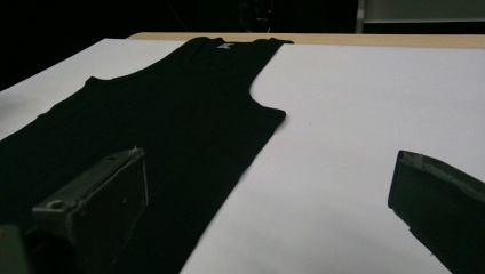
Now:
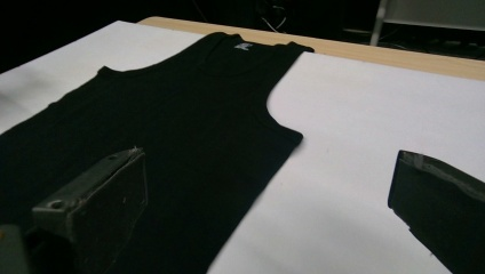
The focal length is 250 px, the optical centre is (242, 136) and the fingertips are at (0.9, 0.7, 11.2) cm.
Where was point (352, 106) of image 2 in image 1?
[333, 83]
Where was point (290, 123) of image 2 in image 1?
[273, 103]
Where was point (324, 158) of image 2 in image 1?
[307, 130]
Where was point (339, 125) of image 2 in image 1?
[320, 100]
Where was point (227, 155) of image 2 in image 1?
[213, 139]
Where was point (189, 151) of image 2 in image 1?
[175, 140]
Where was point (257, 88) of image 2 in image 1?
[240, 78]
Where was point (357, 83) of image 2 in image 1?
[336, 64]
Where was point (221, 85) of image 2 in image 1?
[205, 80]
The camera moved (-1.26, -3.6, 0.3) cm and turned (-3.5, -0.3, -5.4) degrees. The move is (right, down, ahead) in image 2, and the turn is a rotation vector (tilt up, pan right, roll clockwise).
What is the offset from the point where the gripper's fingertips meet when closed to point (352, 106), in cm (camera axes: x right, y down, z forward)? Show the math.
In image 1: (333, 83)
Lens distortion: small
With the camera's turn undone = (333, 83) rotated by (3.5, 0.3, 5.4) degrees = (341, 76)
Disparity in y = 76 - 106 = -30 px
Pixels from centre = 76 - 136 = -60 px
Depth = (focal length * move down - pixels from centre * move ahead) / disparity = (250 * (-3.6) - (-60) * 0.3) / (-30) = (-900 - (-18)) / (-30) = -882 / (-30) = 29.4 cm
Right of the camera ≈ 13.1 cm
Down from the camera ≈ -3.6 cm
Offset = (right, down, depth) - fingertips = (13.1, -3.6, 29.4) - (0.9, 0.7, 11.2) = (12.2, -4.3, 18.2) cm
Between the fingers? no
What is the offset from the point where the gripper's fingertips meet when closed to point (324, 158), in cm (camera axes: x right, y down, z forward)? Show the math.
In image 1: (307, 130)
Lens distortion: small
With the camera's turn undone = (307, 130) rotated by (3.5, 0.3, 5.4) degrees = (310, 121)
Disparity in y = 121 - 158 = -37 px
Pixels from centre = 121 - 136 = -15 px
Depth = (focal length * move down - pixels from centre * move ahead) / disparity = (250 * (-3.6) - (-15) * 0.3) / (-37) = (-900 - (-4.5)) / (-37) = -895.5 / (-37) = 24.2 cm
Right of the camera = (x - centre x) * depth / focal length = (324 - 242) * 24.2 / 250 = 7.9 cm
Down from the camera = (y - centre y) * depth / focal length = (158 - 136) * 24.2 / 250 = 2.1 cm
Offset = (right, down, depth) - fingertips = (7.9, 2.1, 24.2) - (0.9, 0.7, 11.2) = (7.0, 1.4, 13.0) cm
Between the fingers? no
